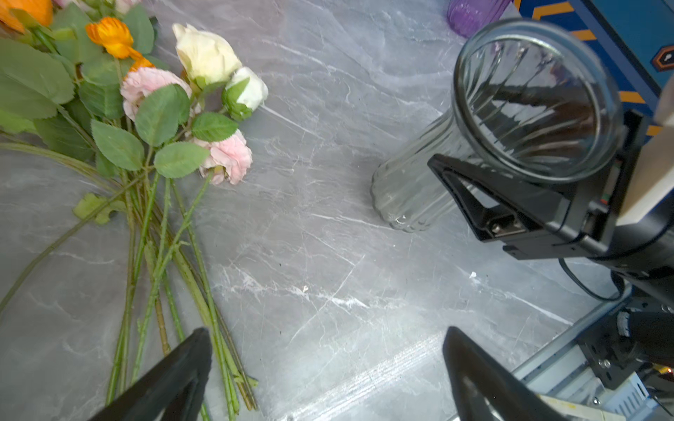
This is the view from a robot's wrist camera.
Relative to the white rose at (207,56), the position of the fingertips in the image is lower.
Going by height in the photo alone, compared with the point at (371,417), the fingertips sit higher.
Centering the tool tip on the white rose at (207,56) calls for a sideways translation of 146 millimeters left.
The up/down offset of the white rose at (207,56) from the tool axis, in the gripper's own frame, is 111 millimeters up.
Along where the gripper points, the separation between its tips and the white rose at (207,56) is 265 millimeters.
